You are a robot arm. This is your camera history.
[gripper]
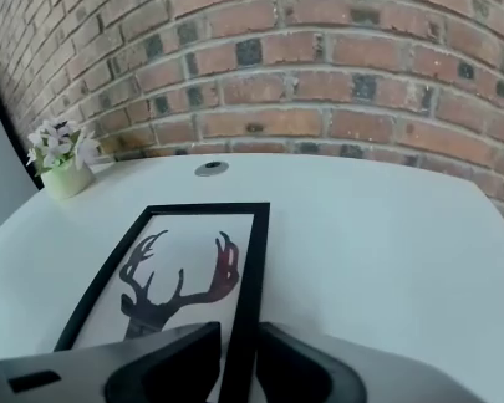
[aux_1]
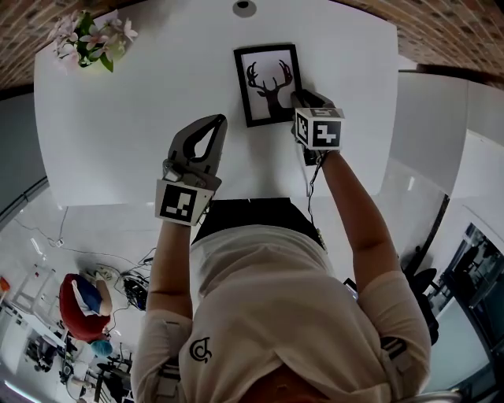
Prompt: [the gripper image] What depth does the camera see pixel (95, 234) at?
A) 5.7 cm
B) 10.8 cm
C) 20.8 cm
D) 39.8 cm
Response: C

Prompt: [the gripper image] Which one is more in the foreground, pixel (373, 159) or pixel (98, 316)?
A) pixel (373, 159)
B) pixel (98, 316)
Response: B

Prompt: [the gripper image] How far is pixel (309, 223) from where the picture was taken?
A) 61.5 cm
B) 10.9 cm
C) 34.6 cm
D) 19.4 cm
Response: D

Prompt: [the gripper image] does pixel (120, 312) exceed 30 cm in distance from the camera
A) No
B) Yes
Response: A

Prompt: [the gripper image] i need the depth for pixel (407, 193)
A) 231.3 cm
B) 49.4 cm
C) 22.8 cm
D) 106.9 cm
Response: C

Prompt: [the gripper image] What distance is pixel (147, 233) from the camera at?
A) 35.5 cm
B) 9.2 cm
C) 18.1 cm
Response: C

